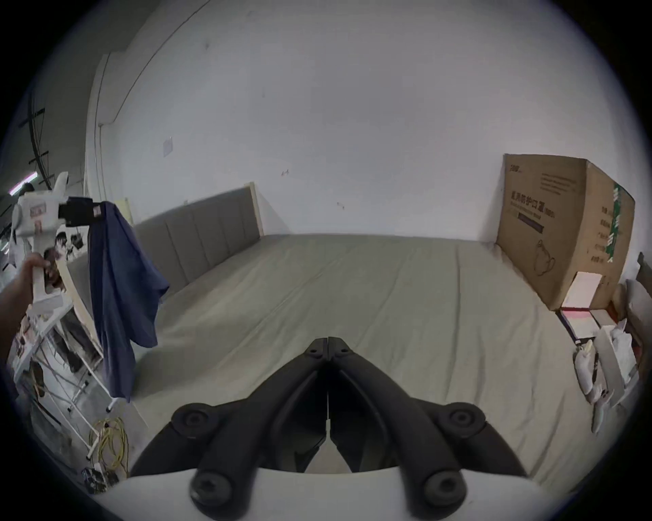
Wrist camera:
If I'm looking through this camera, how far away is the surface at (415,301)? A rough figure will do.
approx. 0.51 metres

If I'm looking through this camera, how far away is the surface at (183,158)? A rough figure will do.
approx. 1.30 metres

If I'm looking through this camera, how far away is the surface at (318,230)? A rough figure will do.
approx. 1.18 metres

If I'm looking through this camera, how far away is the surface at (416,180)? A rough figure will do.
approx. 0.86 metres

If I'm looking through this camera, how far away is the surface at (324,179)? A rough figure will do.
approx. 1.03 metres

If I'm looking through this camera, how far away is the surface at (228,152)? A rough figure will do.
approx. 1.14 metres

